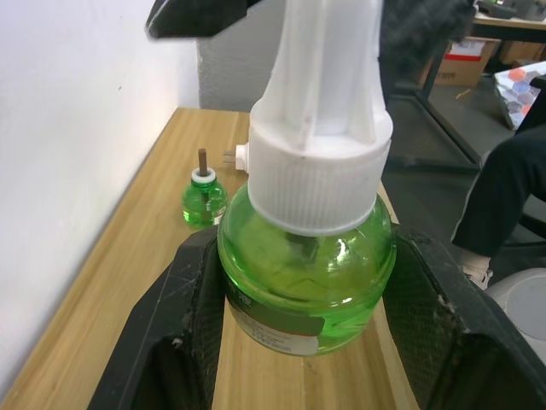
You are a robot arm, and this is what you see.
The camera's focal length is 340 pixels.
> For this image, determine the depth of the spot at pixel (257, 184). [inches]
2.5
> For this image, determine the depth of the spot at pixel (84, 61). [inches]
10.4
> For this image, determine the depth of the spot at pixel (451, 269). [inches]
2.6
